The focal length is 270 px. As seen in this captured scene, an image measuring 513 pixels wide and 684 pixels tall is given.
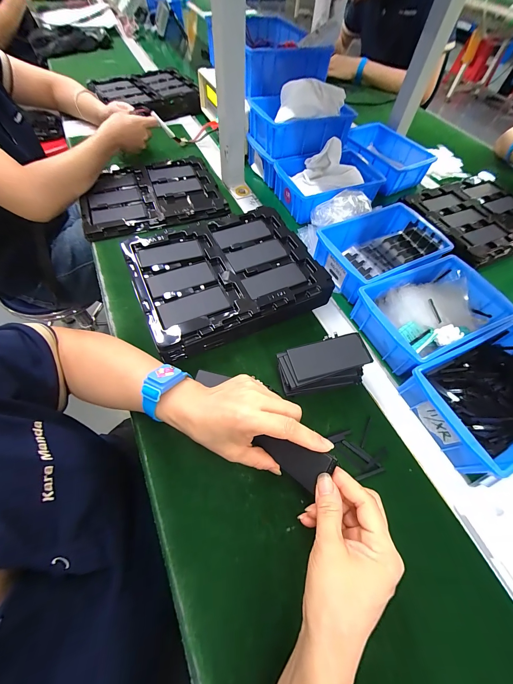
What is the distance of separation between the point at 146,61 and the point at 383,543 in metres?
1.934

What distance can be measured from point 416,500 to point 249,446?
0.687ft

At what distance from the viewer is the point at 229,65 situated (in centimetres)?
50.3

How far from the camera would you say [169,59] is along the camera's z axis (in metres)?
1.223

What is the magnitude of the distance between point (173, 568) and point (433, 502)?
11.46 inches

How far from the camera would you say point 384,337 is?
1.250 feet

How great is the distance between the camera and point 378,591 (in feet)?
0.602

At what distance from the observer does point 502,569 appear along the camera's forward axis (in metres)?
0.272

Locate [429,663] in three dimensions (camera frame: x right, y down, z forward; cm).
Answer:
(15.9, 29.4, 24.4)

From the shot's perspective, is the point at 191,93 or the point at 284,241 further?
the point at 191,93

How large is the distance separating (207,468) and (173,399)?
9.9cm

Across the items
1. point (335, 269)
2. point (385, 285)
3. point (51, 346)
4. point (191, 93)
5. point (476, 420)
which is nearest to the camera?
point (51, 346)

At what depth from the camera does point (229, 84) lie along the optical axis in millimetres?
547

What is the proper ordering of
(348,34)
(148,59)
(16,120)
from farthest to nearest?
(148,59)
(348,34)
(16,120)

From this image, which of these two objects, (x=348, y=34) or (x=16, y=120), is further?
(x=348, y=34)

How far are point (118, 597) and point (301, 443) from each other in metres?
0.201

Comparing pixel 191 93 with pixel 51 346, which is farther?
pixel 191 93

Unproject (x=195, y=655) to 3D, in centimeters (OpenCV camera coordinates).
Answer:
(-5.4, 27.6, 23.4)

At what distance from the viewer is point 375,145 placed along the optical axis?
700mm

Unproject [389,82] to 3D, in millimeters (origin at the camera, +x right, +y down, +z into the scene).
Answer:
(451, -884, 904)

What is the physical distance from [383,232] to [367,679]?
1.996 feet

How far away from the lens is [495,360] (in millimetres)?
378

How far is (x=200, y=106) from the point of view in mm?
730
